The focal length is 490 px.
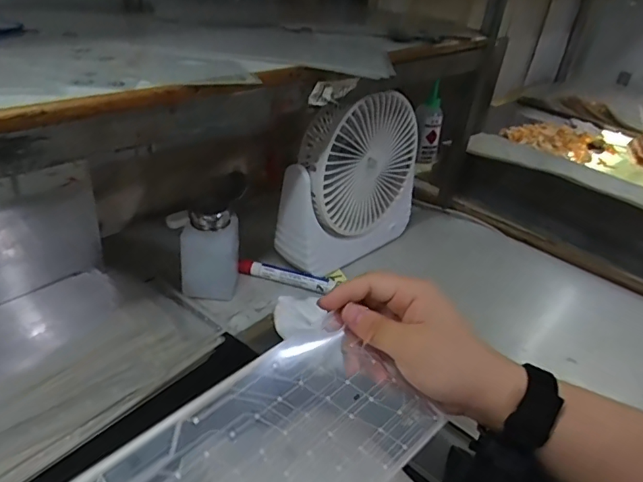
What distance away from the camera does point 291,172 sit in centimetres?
50.8

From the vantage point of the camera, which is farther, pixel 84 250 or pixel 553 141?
pixel 553 141

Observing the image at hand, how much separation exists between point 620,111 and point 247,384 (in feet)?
5.205

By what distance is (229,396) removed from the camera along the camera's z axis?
31.0cm

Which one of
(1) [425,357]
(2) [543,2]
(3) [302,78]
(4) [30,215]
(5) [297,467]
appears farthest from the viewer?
(2) [543,2]

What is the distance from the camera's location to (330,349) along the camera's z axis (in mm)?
354

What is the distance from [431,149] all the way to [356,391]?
696 millimetres

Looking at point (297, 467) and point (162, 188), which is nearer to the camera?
point (297, 467)

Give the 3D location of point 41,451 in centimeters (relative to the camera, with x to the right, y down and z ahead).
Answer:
(-19.6, 14.8, 34.2)

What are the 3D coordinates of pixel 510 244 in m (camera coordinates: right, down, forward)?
(0.276, 0.005, 0.712)

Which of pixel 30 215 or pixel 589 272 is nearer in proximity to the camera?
pixel 30 215

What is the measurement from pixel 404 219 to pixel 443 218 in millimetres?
119

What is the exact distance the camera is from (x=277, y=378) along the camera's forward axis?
328 millimetres

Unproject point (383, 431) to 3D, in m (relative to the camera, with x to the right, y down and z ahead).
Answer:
(0.041, 0.127, 0.325)

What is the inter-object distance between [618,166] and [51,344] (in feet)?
4.459

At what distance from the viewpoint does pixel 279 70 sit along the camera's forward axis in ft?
1.169

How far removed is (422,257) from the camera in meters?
0.741

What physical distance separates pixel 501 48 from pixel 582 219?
2.510 ft

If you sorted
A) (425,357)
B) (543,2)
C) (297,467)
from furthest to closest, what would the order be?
1. (543,2)
2. (425,357)
3. (297,467)

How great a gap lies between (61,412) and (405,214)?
1.503ft

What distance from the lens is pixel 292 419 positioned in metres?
0.317

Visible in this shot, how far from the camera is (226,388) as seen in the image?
12.26 inches

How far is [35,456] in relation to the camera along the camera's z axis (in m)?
0.339
